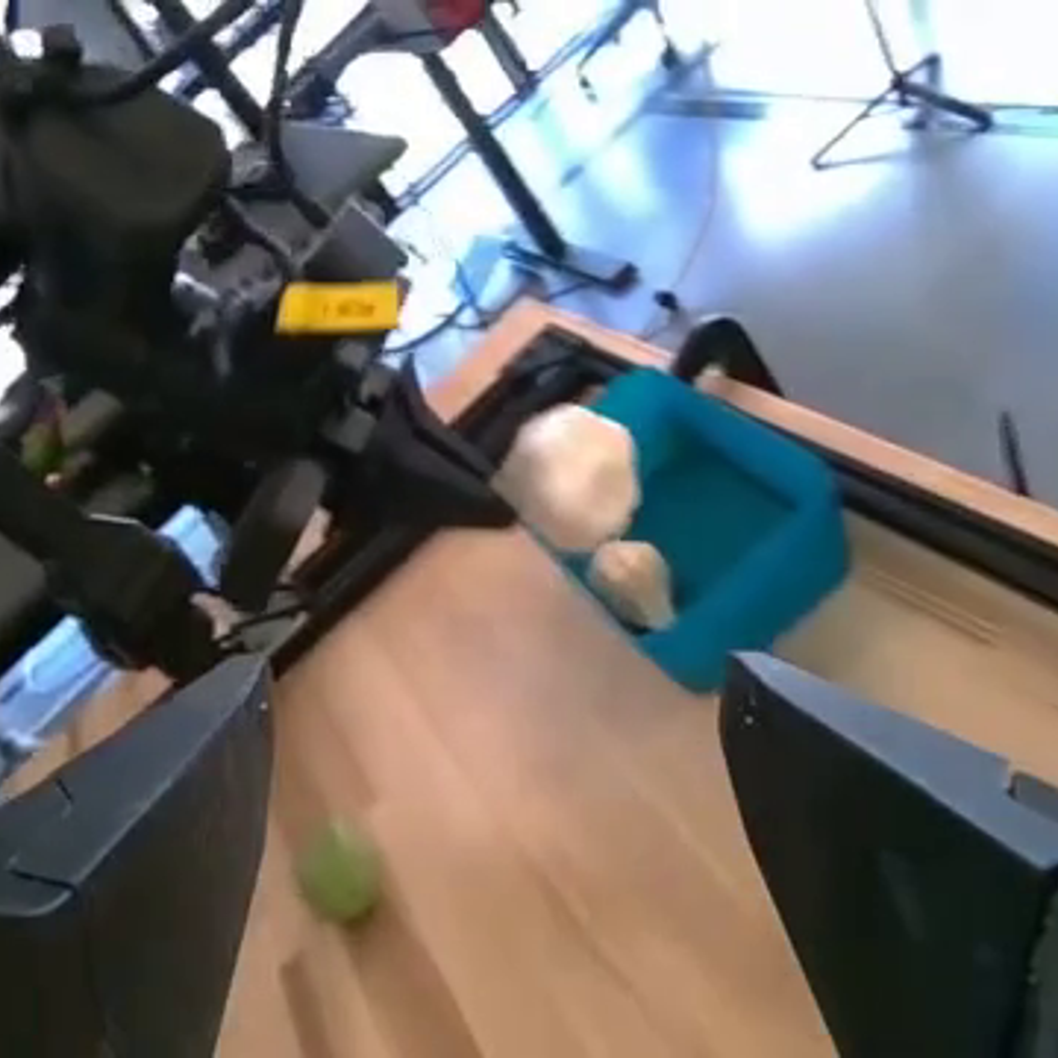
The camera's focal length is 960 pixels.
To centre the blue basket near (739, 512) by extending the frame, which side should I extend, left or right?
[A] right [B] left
A
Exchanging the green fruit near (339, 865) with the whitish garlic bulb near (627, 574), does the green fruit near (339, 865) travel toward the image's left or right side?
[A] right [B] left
A
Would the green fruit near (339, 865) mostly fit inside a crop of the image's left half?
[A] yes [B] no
A
